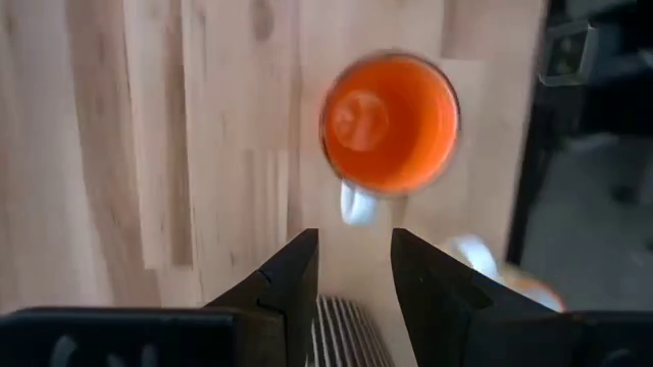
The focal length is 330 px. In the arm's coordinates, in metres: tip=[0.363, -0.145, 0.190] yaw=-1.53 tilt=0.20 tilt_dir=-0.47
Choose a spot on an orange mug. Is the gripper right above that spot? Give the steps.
Orange mug: at (390, 124)
Going straight down, the gripper lands at: (319, 170)
Error right in the picture ≈ 0.055 m
Error up in the picture ≈ 0.041 m
Picture right, in the arm's axes = (cos(yaw), sin(yaw)) = (cos(-1.53), sin(-1.53)) = (0.041, -0.999)
Picture up, in the arm's axes = (-sin(yaw), cos(yaw)) = (0.999, 0.041)
Move = error right * picture right + error up * picture up = 0.055 * (0.041, -0.999) + 0.041 * (0.999, 0.041) = (0.043, -0.053) m
Target = tip + move = (0.363, -0.145) + (0.043, -0.053) = (0.406, -0.198) m
Length of the move = sqrt(0.043^2 + (-0.053)^2) = 0.068 m
Lined up (within 0.02 m)? 0.068 >= 0.02, so no
